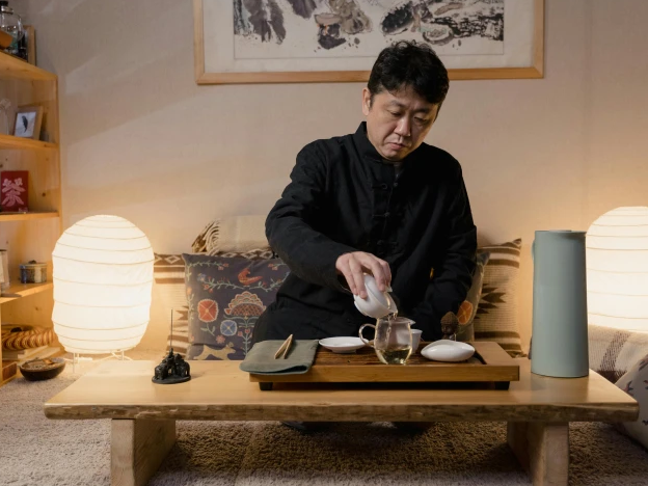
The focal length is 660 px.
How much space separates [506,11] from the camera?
10.1 ft

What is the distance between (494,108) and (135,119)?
5.71 ft

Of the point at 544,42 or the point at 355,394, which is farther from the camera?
the point at 544,42

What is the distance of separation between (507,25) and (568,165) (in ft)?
2.38

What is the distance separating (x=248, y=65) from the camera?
315 centimetres

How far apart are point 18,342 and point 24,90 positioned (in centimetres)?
121

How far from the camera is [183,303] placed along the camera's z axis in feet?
9.61

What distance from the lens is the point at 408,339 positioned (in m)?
1.49

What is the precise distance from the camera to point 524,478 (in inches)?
66.4

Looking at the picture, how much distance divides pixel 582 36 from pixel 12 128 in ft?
8.89

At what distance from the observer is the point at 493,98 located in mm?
3123

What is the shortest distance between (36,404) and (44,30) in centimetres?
182

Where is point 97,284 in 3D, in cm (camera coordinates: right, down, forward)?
(-95, 17, 276)

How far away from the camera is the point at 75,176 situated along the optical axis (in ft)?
10.7

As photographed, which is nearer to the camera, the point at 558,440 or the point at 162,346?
the point at 558,440

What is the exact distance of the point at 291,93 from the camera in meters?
3.16

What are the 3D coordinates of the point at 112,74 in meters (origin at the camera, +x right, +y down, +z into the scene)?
(-1.03, -0.82, 3.22)

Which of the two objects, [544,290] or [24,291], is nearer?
[544,290]

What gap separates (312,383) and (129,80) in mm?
2205

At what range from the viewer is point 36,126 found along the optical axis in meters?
3.11

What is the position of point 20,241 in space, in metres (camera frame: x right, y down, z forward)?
(-1.51, -0.01, 3.28)
